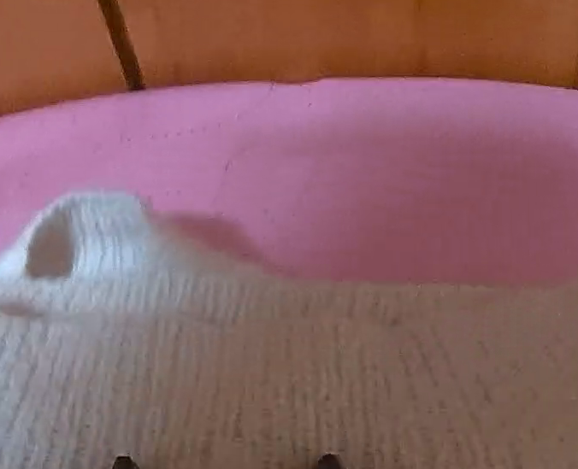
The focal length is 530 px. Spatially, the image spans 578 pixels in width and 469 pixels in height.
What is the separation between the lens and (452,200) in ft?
0.867

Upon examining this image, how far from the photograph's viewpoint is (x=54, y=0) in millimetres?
370

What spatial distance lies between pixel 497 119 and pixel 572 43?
116mm

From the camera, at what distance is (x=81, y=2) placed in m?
0.372

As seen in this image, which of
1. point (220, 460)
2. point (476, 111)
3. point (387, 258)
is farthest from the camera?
point (476, 111)

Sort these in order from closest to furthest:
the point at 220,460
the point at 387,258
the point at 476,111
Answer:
the point at 220,460 < the point at 387,258 < the point at 476,111

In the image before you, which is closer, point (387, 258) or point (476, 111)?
point (387, 258)

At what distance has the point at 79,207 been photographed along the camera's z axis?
7.91 inches

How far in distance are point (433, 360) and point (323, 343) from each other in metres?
0.035

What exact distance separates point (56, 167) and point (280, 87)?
16.7cm

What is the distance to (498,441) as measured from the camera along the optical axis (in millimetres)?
132

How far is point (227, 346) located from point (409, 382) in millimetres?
57

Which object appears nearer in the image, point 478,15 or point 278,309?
point 278,309

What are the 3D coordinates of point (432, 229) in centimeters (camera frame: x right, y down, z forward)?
(6.9, -0.4, 24.8)

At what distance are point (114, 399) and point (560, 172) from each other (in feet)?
0.861

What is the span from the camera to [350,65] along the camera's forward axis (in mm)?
388

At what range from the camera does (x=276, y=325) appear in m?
0.166

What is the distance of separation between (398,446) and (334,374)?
2.9 centimetres

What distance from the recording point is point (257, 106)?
1.162 feet

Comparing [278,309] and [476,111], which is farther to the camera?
[476,111]

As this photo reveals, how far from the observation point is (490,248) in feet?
0.773

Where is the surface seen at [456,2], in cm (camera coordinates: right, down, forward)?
(12.3, -17.3, 34.5)

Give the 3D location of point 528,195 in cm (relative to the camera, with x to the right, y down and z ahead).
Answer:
(12.8, -2.6, 26.2)
